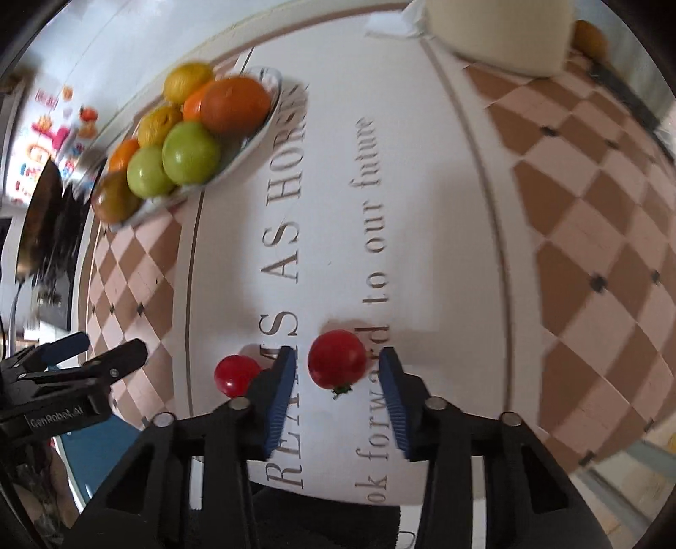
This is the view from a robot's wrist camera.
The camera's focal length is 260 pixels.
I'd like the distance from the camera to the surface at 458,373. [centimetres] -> 12.6 centimetres
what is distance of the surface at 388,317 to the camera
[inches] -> 5.6 inches
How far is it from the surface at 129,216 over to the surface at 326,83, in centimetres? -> 26.1 centimetres
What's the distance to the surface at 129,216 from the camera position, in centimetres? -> 22.7 centimetres
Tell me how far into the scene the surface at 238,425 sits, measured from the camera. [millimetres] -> 68 millimetres
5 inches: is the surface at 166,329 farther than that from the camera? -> Yes
